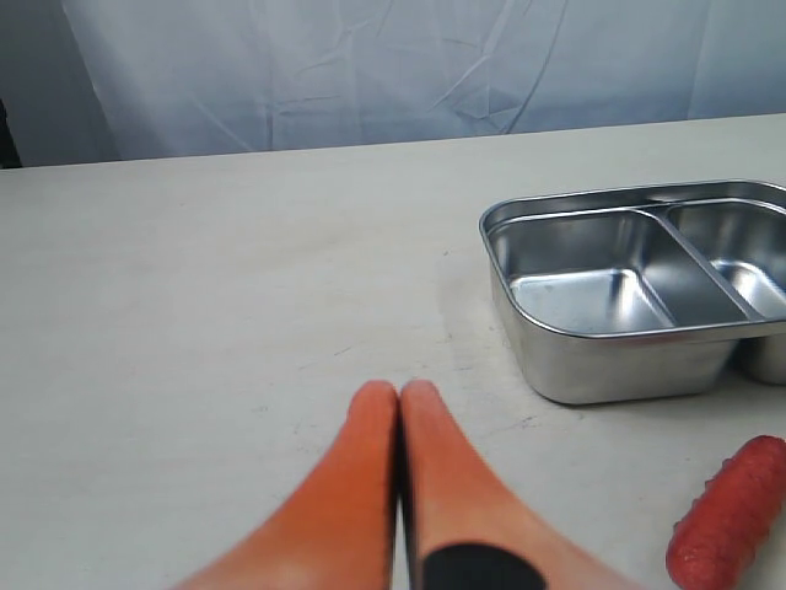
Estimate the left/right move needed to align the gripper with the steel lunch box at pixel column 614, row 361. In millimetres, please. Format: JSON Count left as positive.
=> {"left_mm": -112}
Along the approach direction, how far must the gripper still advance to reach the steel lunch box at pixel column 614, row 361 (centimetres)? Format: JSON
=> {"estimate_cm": 17.3}
